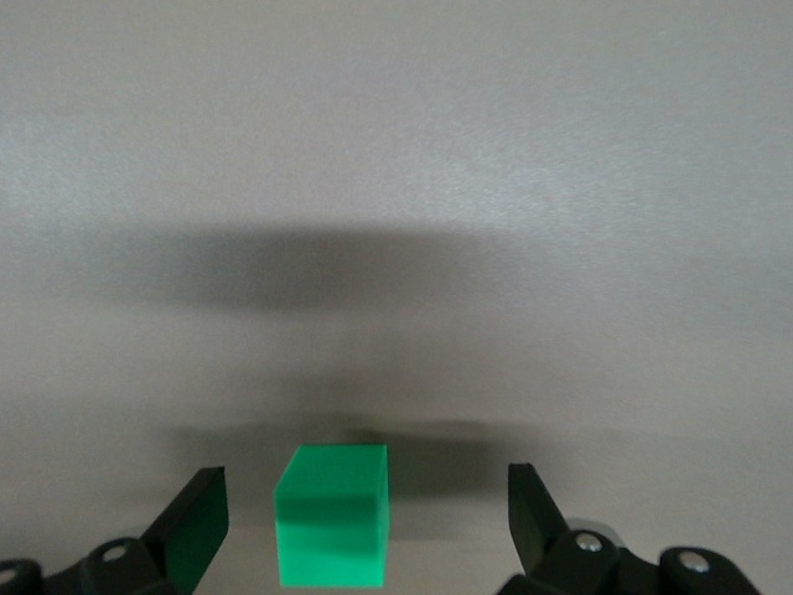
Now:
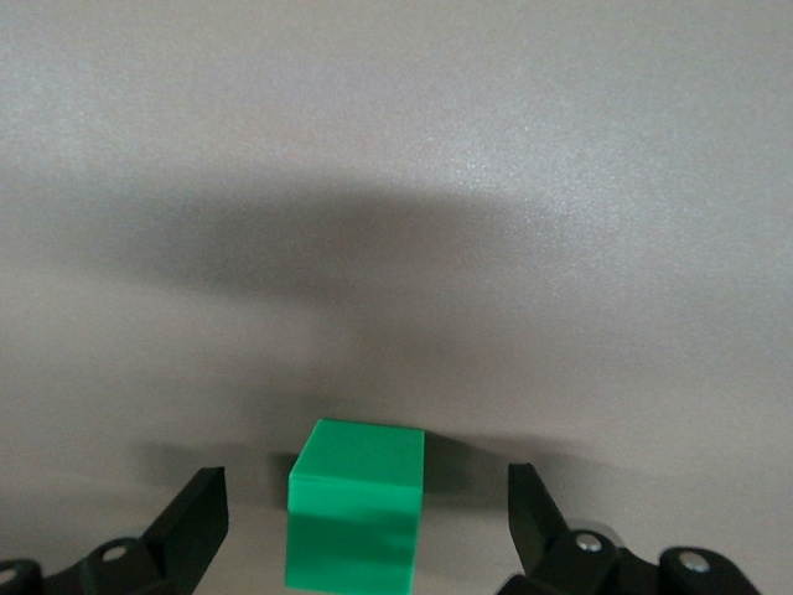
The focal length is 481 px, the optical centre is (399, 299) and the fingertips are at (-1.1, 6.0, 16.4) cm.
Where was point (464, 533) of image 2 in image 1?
[463, 515]
